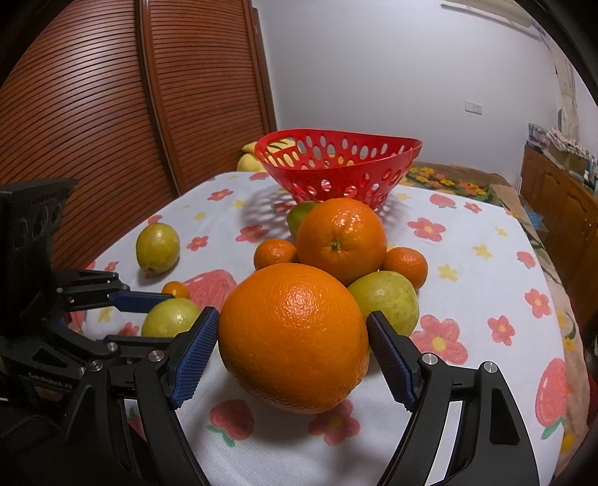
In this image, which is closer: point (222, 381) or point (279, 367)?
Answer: Point (279, 367)
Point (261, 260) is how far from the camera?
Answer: 215 mm
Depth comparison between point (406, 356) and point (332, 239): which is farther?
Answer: Point (332, 239)
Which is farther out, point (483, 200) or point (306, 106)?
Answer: Point (306, 106)
